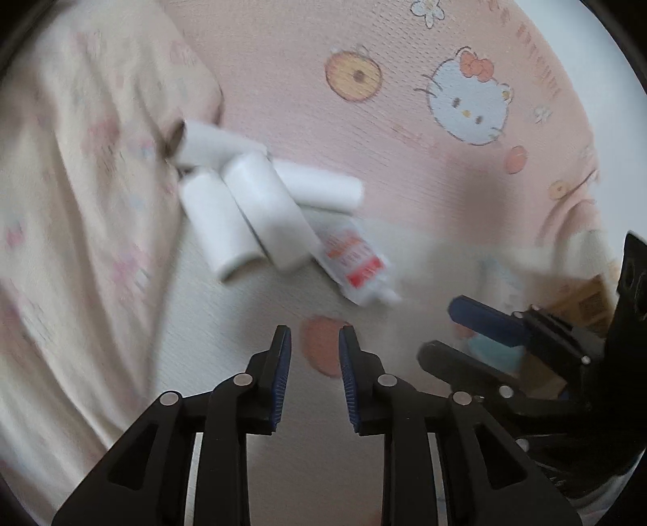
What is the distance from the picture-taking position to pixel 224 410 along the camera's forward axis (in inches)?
2.48

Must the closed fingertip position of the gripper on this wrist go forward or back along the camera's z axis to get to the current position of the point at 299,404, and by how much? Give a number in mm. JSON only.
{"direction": "forward", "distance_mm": 51}

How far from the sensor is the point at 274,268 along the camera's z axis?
8.77 inches

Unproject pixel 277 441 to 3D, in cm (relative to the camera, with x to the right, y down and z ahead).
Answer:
(-3.6, 14.4, 16.8)

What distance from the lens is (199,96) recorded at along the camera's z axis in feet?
0.591

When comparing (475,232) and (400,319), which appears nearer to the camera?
(400,319)

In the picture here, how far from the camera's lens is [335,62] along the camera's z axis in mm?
199

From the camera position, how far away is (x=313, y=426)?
0.588 ft

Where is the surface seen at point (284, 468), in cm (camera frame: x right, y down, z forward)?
(-3.2, 17.3, 16.2)

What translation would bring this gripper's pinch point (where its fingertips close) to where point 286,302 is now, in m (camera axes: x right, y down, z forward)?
(-0.030, -0.005, 0.084)

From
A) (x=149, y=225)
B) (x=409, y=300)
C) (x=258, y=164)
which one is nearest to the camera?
(x=149, y=225)

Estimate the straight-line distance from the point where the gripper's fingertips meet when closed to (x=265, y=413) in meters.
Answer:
0.065

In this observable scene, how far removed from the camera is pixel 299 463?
166 mm

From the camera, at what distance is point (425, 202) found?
13.18 inches

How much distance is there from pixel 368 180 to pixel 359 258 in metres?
0.117

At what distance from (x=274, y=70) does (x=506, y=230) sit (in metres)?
0.489

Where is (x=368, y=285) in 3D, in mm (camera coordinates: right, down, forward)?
(47, 17, 243)

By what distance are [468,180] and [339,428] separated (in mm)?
388

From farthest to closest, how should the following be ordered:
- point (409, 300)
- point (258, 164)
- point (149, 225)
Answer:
point (409, 300), point (258, 164), point (149, 225)

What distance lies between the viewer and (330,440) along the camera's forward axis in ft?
0.586

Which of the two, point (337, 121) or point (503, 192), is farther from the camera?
point (503, 192)

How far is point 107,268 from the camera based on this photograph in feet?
0.406

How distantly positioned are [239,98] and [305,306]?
22.9 centimetres

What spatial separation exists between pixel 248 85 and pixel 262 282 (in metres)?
0.208

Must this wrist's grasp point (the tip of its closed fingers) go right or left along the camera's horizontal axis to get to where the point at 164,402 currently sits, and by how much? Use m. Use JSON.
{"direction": "left", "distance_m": 0.052}

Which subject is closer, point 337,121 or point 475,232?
point 337,121

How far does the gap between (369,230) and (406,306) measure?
0.100m
